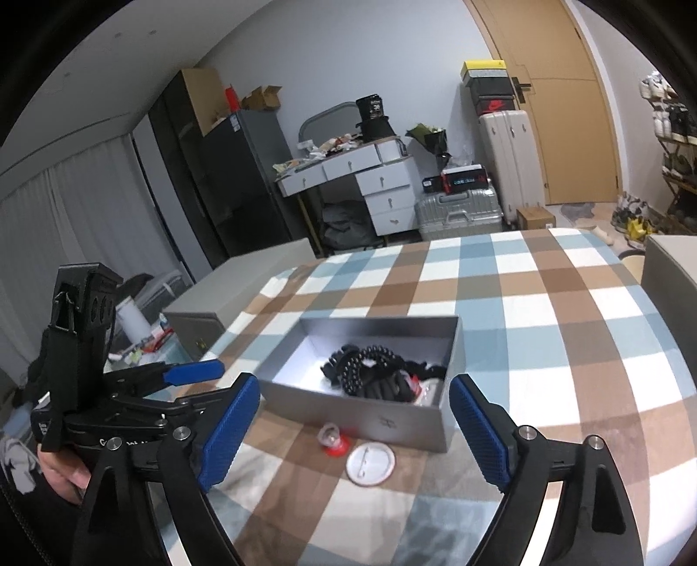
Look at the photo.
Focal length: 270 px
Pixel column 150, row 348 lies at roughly 82.8 centimetres from the camera.
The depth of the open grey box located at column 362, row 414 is 18.6 centimetres.
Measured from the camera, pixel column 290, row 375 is 28.9 centimetres away.
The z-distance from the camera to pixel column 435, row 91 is 145.0 centimetres.
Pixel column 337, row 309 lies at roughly 43.1 centimetres from the camera.
